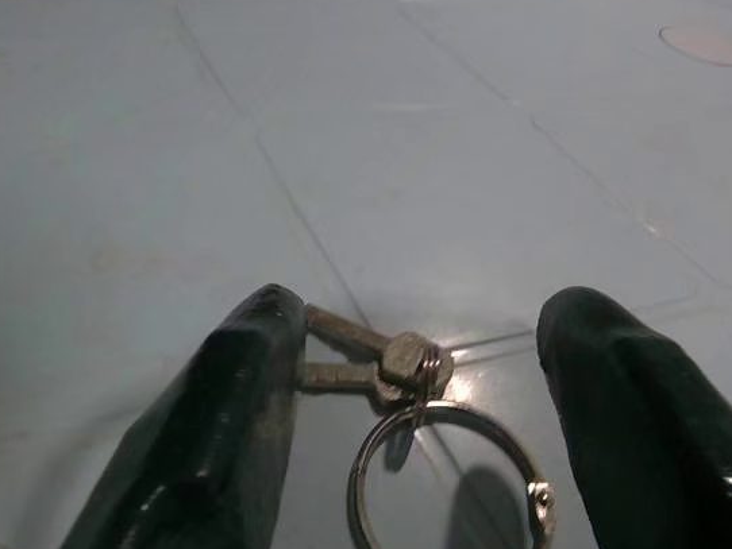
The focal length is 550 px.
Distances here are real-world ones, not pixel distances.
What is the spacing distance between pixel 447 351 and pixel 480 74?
0.169 m

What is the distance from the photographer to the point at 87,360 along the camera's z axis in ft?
0.419

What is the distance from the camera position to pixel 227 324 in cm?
8.3

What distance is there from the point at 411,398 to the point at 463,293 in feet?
0.140

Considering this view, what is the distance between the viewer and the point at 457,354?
14.1 centimetres

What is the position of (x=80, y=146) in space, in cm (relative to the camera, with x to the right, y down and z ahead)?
(-9.7, -4.4, 18.7)

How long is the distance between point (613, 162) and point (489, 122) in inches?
2.07

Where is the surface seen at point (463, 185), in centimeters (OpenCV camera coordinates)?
(3.5, -3.2, 19.6)

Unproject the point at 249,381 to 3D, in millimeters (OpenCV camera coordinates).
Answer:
(-15, 13, 68)

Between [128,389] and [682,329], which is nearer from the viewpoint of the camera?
[128,389]

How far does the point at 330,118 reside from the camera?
0.218 m

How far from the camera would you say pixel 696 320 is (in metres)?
0.163

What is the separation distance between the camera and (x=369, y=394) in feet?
0.425

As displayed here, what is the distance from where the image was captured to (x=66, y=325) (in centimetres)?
13.5

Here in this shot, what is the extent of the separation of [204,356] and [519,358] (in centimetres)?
9.4

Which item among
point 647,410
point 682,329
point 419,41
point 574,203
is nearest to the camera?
point 647,410

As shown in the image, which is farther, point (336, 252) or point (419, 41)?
point (419, 41)

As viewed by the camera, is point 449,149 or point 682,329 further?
point 449,149

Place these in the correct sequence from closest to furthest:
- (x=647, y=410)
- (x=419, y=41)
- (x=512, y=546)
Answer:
(x=647, y=410) < (x=512, y=546) < (x=419, y=41)

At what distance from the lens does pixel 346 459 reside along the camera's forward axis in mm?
118

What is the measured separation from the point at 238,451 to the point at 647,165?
0.216 meters

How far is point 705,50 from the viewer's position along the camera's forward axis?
32.6 centimetres

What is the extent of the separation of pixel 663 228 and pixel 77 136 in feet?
0.681
